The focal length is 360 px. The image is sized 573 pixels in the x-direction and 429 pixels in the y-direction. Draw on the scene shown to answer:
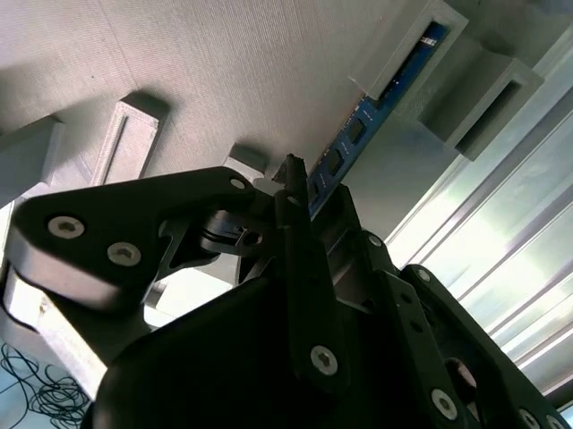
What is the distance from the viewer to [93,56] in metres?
0.138

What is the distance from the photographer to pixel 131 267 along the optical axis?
2.81 inches

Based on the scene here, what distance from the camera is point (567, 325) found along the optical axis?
8.85 inches

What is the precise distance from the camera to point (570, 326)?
22.5cm

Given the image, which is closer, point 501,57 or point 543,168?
point 501,57

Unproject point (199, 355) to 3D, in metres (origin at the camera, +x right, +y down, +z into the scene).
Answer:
(-0.015, 0.025, 0.062)

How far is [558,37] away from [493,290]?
13.7 cm

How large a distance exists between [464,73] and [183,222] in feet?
0.401

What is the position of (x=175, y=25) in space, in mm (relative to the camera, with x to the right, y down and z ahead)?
(-41, -70, 132)

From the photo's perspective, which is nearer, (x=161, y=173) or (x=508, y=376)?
(x=508, y=376)

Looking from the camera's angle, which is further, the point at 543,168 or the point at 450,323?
the point at 543,168

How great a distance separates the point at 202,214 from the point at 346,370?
5.9cm

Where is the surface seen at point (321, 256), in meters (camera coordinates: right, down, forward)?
(0.010, 0.012, 0.097)

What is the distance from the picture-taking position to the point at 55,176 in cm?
16.6

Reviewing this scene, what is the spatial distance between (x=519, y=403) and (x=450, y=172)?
0.368ft

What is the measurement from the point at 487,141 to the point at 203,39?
0.114m

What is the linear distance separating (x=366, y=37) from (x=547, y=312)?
0.668 ft

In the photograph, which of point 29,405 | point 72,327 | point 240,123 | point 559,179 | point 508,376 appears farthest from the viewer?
point 29,405

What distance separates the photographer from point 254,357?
0.219 feet

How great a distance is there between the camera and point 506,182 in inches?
6.80

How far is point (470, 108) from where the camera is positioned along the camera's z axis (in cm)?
12.7

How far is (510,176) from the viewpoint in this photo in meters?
0.171

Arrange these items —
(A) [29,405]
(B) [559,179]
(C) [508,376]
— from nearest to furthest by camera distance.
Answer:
(C) [508,376]
(B) [559,179]
(A) [29,405]
